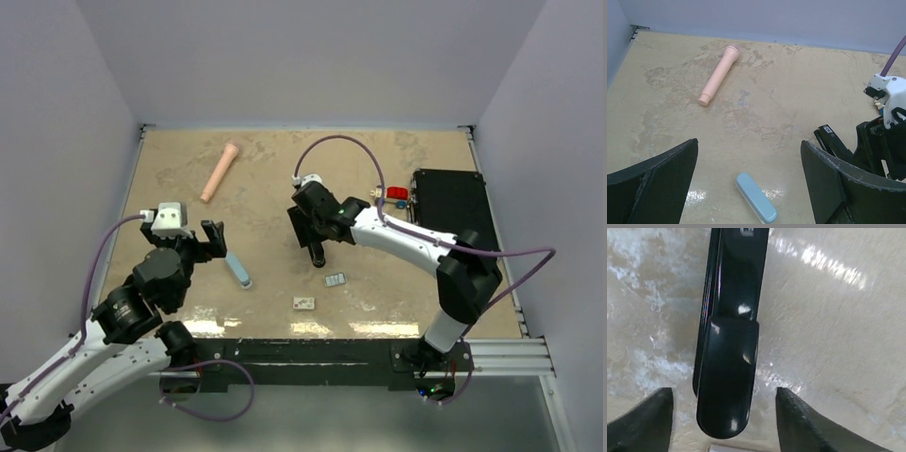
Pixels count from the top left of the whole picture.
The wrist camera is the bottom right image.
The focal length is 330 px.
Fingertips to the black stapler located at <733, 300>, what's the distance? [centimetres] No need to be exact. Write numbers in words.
Five centimetres.
